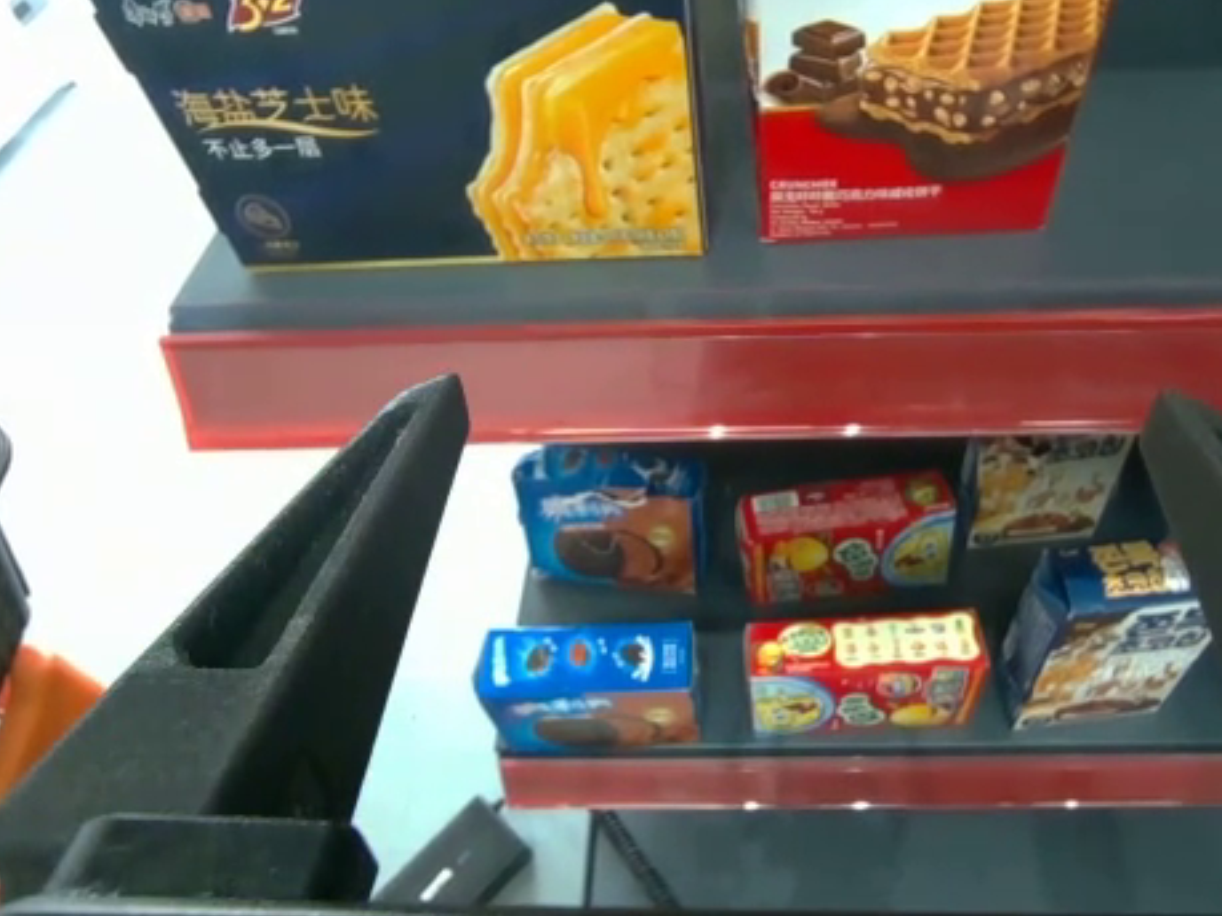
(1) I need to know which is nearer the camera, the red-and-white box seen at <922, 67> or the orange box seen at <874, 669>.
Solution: the red-and-white box
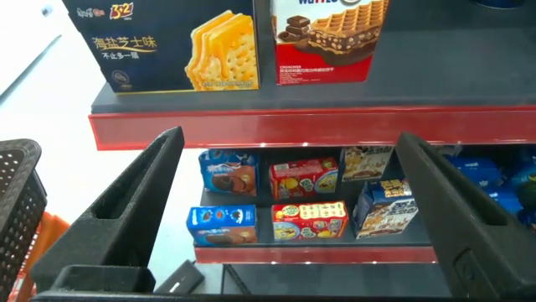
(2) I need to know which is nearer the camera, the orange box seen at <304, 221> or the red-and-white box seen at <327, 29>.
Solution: the red-and-white box
